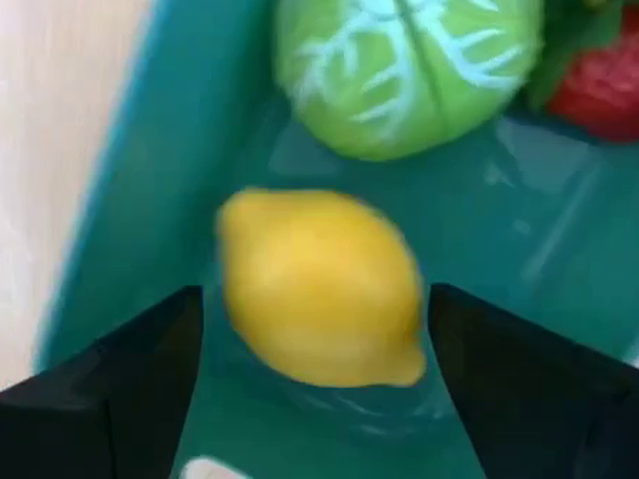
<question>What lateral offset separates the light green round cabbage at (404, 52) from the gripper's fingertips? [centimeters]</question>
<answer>right 1.3</answer>
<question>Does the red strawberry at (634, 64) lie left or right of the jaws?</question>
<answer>right</answer>
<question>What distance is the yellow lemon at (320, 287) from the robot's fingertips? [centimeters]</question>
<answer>1.4</answer>
